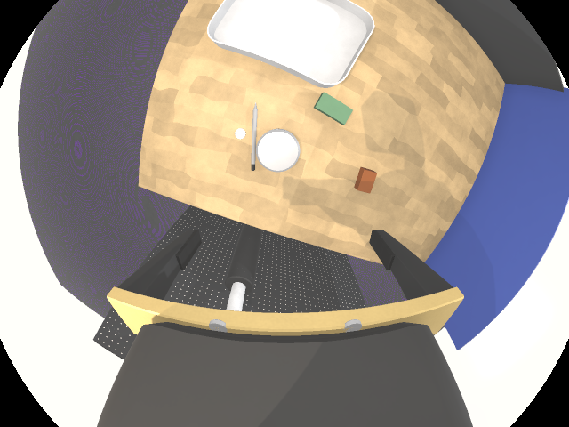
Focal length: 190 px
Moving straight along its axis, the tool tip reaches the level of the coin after thirty-one centimetres.
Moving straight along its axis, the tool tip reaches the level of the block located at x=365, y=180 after thirty centimetres.
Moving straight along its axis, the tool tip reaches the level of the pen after thirty-one centimetres.
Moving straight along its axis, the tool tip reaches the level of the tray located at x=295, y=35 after thirty centimetres.
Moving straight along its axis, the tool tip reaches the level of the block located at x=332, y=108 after twenty-nine centimetres.
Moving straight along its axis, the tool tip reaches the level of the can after twenty-eight centimetres.
